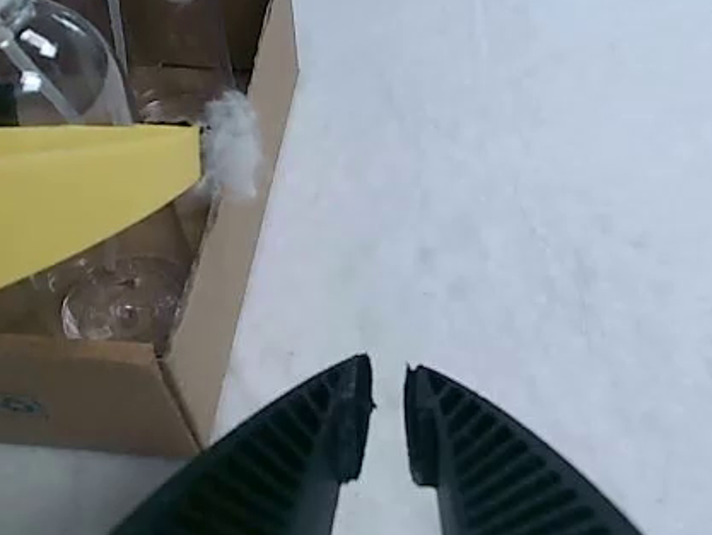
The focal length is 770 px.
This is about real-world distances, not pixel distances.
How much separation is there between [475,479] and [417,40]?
0.225 metres

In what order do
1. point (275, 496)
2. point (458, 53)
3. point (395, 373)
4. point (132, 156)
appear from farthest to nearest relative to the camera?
point (458, 53)
point (395, 373)
point (132, 156)
point (275, 496)

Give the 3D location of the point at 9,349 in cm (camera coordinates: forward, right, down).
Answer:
(16.6, -7.1, 1.7)

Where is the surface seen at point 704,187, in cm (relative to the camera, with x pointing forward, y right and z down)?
(24.8, 11.6, -2.7)

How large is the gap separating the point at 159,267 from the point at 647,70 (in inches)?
7.46

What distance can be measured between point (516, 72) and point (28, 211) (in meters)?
0.201

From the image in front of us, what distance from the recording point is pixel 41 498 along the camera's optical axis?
0.197 metres

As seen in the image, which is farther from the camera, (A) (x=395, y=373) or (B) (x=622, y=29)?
(B) (x=622, y=29)

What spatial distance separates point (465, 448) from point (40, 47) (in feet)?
0.393

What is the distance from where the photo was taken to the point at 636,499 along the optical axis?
0.190 metres

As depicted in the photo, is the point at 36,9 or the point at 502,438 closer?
the point at 502,438

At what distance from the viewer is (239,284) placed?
9.04 inches

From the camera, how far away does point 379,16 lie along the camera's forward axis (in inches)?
12.05

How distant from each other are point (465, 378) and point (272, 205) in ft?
0.283

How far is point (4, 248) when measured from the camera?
12.7 cm

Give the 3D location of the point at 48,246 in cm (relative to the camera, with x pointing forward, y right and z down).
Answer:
(13.3, -5.1, -0.3)

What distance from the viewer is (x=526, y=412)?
20.5cm

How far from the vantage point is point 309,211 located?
248 mm

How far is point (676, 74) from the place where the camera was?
0.280 meters

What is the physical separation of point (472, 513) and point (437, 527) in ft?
0.324

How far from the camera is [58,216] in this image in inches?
5.32

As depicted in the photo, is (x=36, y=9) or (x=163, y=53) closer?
(x=36, y=9)

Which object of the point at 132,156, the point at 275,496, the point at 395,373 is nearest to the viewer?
the point at 275,496
